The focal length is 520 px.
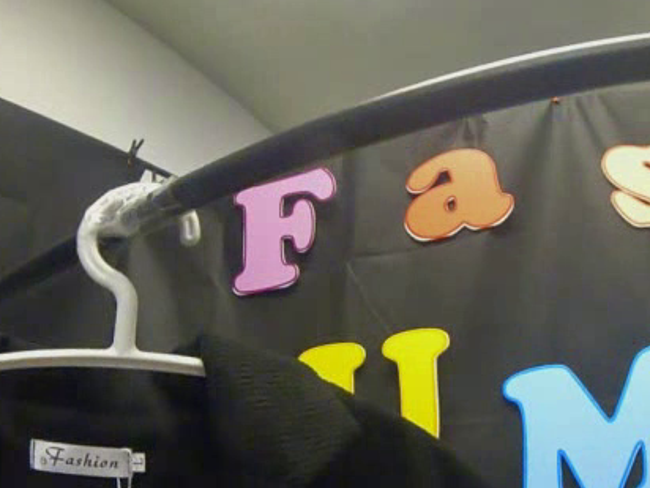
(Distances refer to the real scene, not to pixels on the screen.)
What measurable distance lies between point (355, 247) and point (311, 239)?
0.377 feet

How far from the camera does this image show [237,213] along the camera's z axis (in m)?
1.263

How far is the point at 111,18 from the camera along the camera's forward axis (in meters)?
2.053

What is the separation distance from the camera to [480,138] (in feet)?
3.557

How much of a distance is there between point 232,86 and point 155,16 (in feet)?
2.100

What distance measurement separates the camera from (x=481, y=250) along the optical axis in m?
0.912

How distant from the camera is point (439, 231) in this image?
983mm

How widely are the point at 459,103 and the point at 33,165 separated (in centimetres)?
130.2

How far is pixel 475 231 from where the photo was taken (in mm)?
945

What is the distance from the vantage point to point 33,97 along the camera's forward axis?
66.00 inches

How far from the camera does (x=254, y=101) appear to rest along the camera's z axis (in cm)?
273.2

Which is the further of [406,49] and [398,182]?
[406,49]

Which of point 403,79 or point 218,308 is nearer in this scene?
point 218,308

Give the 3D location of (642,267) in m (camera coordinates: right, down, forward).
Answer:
(0.536, 0.018, 0.740)

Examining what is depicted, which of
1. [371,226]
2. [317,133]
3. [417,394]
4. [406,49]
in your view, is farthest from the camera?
[406,49]

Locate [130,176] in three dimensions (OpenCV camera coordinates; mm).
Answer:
(-580, -253, 1445)

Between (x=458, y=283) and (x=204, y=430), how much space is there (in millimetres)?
741

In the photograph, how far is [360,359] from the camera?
89.1 cm

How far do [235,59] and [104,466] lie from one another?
2546mm

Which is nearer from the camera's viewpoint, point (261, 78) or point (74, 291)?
point (74, 291)

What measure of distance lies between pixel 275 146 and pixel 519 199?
847 millimetres

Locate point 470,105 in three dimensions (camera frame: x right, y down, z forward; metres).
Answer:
(0.046, -0.053, 0.155)

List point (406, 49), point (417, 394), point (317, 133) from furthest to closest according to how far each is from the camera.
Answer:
point (406, 49)
point (417, 394)
point (317, 133)
